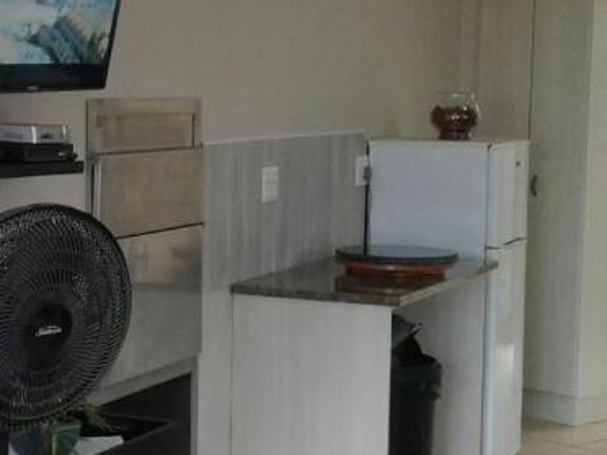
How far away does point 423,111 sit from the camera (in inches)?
252

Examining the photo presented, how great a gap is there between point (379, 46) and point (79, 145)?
222 cm

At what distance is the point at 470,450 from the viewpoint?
5.76 metres

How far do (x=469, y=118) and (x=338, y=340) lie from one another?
1.50 metres

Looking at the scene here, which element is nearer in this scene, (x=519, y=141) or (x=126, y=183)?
(x=126, y=183)

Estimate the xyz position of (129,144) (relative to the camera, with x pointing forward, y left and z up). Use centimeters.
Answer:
(418, 50, 24)

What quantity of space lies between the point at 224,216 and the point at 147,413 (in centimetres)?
69

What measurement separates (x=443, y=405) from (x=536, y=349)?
120cm

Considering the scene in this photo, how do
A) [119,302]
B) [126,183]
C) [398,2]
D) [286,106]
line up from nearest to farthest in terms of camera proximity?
[119,302] → [126,183] → [286,106] → [398,2]

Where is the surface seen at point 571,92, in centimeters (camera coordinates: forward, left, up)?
(661, -117, 60)

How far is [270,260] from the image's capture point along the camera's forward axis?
5131 mm

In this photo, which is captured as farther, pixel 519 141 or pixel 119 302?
pixel 519 141

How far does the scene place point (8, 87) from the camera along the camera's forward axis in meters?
3.41

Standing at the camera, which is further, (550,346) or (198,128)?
(550,346)

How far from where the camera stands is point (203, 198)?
4592 mm

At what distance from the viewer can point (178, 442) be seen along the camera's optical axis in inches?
183

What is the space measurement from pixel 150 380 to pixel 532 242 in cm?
289

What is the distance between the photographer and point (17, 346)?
2938mm

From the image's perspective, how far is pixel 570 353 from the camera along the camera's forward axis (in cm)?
676

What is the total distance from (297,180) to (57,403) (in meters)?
2.35

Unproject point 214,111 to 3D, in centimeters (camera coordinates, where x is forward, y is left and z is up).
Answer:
(467, 29, 37)

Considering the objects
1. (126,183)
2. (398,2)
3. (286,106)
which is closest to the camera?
(126,183)

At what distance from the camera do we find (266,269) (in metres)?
5.11
